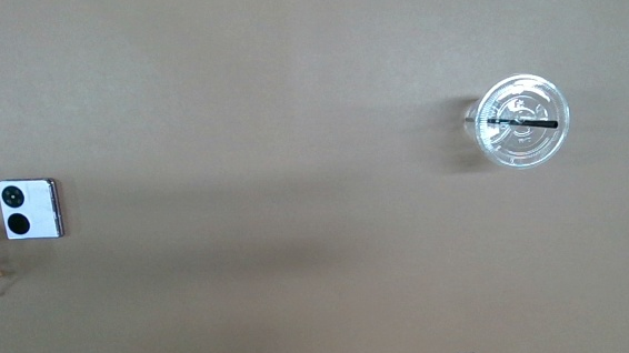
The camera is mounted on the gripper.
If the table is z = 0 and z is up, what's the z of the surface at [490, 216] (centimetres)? 0.0cm
